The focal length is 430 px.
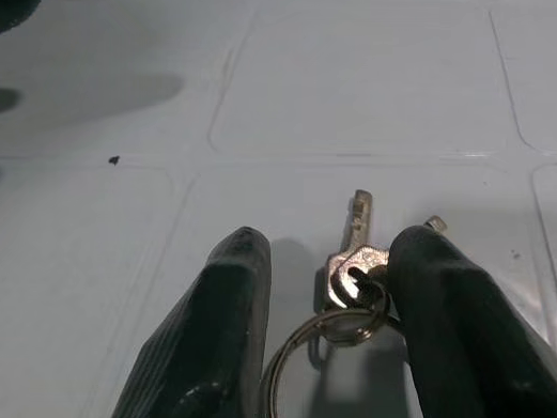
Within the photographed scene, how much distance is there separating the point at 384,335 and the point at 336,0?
15.8cm

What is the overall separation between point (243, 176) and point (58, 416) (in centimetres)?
7.9

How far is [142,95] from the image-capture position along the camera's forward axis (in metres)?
0.168

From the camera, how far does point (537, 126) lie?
14.4cm

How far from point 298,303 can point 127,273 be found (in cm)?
4.7

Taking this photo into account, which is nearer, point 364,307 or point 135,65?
point 364,307

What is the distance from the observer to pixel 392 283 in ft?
0.317

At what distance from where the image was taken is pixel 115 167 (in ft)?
0.476

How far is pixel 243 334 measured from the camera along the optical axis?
0.216 feet

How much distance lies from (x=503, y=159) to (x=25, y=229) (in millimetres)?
148

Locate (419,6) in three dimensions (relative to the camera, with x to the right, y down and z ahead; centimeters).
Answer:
(6.4, -9.1, 19.4)

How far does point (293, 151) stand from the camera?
14.4cm

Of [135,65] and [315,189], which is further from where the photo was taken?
[135,65]

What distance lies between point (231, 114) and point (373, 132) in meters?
0.051

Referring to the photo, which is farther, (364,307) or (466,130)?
(466,130)

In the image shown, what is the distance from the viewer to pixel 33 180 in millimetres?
143

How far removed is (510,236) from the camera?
117 mm

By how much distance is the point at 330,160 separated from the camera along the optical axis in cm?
13.9

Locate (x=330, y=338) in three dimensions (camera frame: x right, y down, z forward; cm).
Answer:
(1.2, 3.0, 10.0)

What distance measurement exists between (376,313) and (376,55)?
4.56 inches

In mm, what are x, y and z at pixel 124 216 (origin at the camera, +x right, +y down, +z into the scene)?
(-45, 2, 131)
